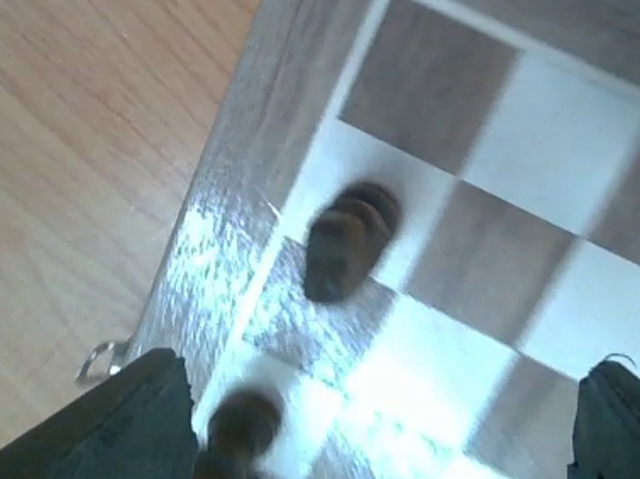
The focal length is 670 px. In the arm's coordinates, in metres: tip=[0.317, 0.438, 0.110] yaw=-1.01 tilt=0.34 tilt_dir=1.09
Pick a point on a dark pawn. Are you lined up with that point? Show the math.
Dark pawn: pixel (353, 231)
Spot straight below the gripper: (433, 268)
Gap right in the image: about -0.011 m
Gap up in the image: about 0.016 m
Image right, in the arm's axes = (cos(yaw), sin(yaw)) = (cos(-1.01), sin(-1.01)) = (0.532, -0.847)
Image up, in the arm's axes = (-sin(yaw), cos(yaw)) = (0.847, 0.532)
Move = gap right * image right + gap up * image up = -0.011 * (0.532, -0.847) + 0.016 * (0.847, 0.532) = (0.008, 0.018) m
Goal = tip + move = (0.317, 0.438) + (0.008, 0.018) = (0.325, 0.456) m
Distance to move = sqrt(0.008^2 + 0.018^2) = 0.01970 m
Lined up (within 0.02 m)? 0.01970 < 0.02, so yes
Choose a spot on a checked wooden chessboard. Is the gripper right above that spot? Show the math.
Checked wooden chessboard: pixel (623, 180)
Spot straight below the gripper: (433, 268)
Gap right in the image: about 0.040 m
Gap up in the image: about 0.022 m
Image right, in the arm's axes = (cos(yaw), sin(yaw)) = (cos(-1.01), sin(-1.01)) = (0.532, -0.847)
Image up, in the arm's axes = (-sin(yaw), cos(yaw)) = (0.847, 0.532)
Move = gap right * image right + gap up * image up = 0.040 * (0.532, -0.847) + 0.022 * (0.847, 0.532) = (0.040, -0.022) m
Goal = tip + move = (0.317, 0.438) + (0.040, -0.022) = (0.357, 0.416) m
Distance to move = sqrt(0.040^2 + (-0.022)^2) = 0.046 m
Lined up (within 0.02 m)? 0.046 >= 0.02, so no
